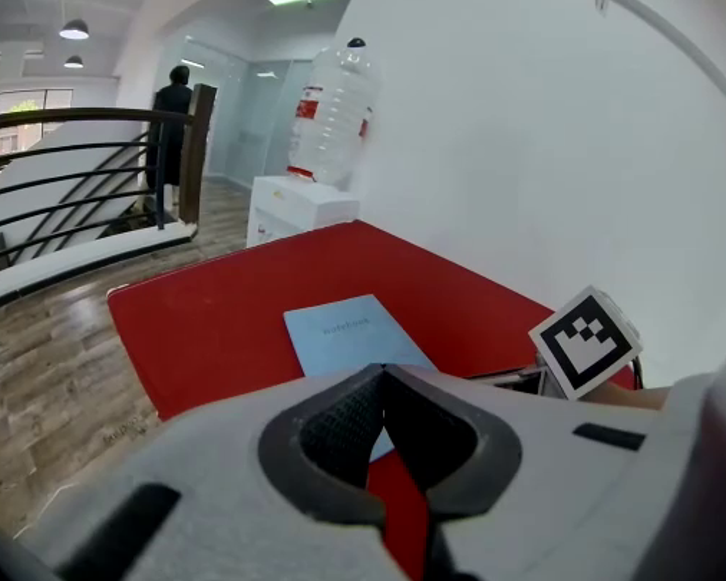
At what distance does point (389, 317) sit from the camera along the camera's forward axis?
34.2 cm

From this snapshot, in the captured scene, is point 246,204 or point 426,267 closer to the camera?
point 426,267

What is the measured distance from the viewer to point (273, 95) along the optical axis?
2770 mm

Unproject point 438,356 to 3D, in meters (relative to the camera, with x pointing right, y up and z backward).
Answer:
(0.118, -0.108, -0.332)

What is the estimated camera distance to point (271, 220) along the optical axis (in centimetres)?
67.8

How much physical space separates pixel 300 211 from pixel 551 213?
0.827 m

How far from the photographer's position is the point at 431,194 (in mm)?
697

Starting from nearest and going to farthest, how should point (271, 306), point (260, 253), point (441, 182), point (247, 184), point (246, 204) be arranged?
point (271, 306)
point (260, 253)
point (441, 182)
point (246, 204)
point (247, 184)

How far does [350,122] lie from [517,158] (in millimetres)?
565

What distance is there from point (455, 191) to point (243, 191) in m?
3.868

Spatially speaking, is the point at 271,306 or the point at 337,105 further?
the point at 337,105

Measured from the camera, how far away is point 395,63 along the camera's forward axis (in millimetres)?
545

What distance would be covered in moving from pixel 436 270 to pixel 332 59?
744mm

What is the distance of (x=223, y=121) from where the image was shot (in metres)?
3.160

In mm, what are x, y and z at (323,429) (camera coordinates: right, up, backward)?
(-14, -49, -72)

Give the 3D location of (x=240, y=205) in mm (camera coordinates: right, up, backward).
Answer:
(-1757, 1147, -2717)

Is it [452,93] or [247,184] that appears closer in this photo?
[452,93]

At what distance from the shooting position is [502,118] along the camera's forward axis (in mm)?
492

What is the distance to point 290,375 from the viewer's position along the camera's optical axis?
24.0 cm

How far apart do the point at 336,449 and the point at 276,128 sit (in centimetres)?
431.6

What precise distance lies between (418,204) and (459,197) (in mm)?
152

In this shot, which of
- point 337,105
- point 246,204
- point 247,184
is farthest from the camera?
point 247,184

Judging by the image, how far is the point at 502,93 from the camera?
455 millimetres
